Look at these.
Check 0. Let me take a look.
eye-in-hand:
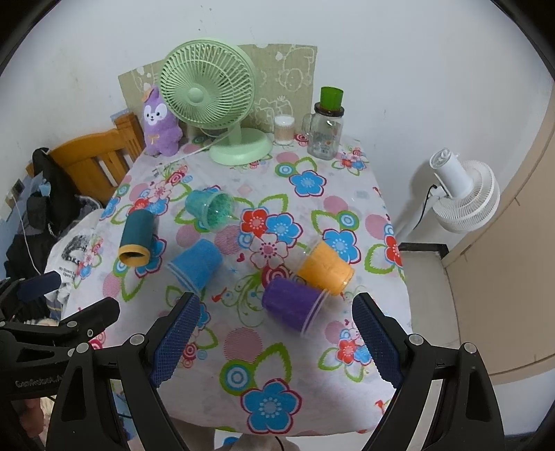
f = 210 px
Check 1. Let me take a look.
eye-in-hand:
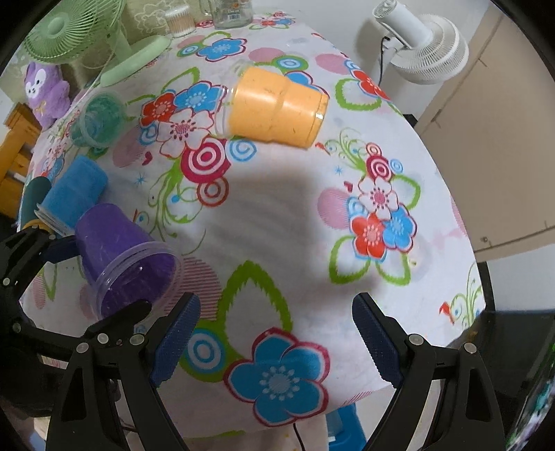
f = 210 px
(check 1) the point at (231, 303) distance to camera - 16.0 cm.
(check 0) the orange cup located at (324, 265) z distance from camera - 29.7 cm.
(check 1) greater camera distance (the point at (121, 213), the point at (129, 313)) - The point at (121, 213).
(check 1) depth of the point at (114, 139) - 20.2 cm.
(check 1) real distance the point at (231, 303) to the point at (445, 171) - 137.1 cm.
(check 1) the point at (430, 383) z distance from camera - 4.5 cm.
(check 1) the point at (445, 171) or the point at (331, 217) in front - The point at (331, 217).
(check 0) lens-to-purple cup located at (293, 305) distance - 26.5 cm.
